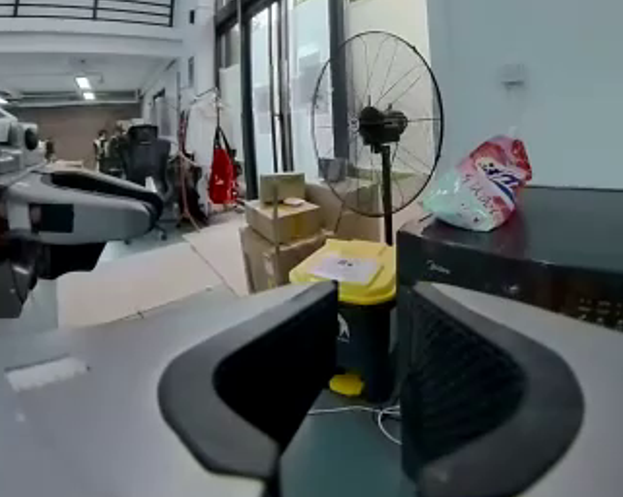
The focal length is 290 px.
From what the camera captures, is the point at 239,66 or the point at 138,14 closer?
the point at 239,66

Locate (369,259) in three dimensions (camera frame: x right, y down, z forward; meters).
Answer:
(0.211, 0.044, 1.099)

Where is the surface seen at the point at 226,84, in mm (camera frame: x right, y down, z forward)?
(-1187, -2007, 3362)

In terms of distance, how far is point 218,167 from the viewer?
3.010 meters

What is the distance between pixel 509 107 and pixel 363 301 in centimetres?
88.2

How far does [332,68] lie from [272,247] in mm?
1338

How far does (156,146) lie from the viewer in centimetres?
266.9

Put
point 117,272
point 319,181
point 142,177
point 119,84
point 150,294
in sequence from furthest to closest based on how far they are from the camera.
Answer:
point 119,84 → point 142,177 → point 117,272 → point 150,294 → point 319,181

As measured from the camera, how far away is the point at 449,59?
93.2 centimetres

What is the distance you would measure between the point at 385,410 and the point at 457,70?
1374mm

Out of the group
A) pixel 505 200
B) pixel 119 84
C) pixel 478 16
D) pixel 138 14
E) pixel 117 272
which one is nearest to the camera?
pixel 505 200

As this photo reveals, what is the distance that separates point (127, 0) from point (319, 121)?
403.3 cm

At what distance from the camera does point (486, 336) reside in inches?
2.92

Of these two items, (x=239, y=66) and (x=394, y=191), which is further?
(x=239, y=66)

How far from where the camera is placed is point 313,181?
69.25 inches

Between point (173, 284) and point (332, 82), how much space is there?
183.9 cm

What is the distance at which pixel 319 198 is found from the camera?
1.676 meters

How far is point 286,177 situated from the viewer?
168.3cm

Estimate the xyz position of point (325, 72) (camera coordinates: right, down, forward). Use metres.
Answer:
(0.064, -1.284, 1.908)

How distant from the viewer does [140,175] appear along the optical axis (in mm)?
2662

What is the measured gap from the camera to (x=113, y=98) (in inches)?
203.18

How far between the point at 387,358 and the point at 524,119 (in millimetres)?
1006

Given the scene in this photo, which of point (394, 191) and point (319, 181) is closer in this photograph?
point (394, 191)
